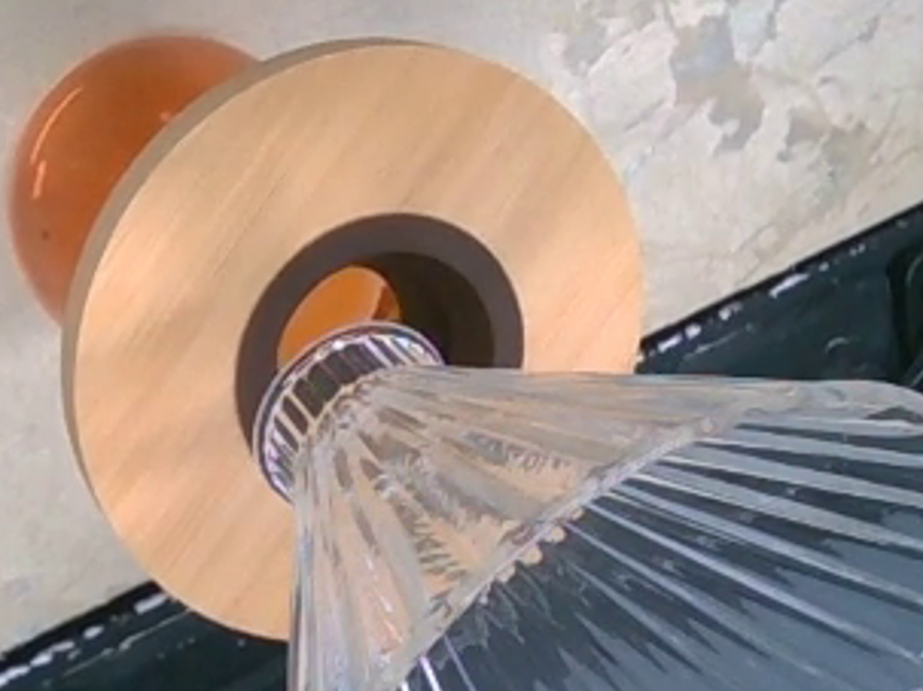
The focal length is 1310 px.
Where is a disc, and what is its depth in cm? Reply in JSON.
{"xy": [376, 156], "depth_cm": 23.5}
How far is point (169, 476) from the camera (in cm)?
24.4
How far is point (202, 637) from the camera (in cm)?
43.0
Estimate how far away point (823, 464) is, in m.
0.157
